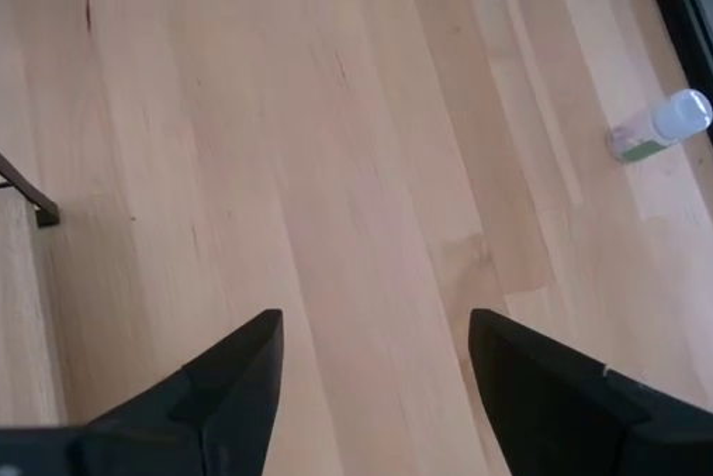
Determine how far the end effector tips are from the green label. Report lengths in centimetres.
=> approx. 34.6 cm
In the wrist camera image, what side-to-side and up-down translation aligns the tool tip with the white-capped bottle (centimetres)?
=> right 23.4 cm; up 3.2 cm
Camera distance of the white-capped bottle (centimetres)?
=> approx. 32.1 cm
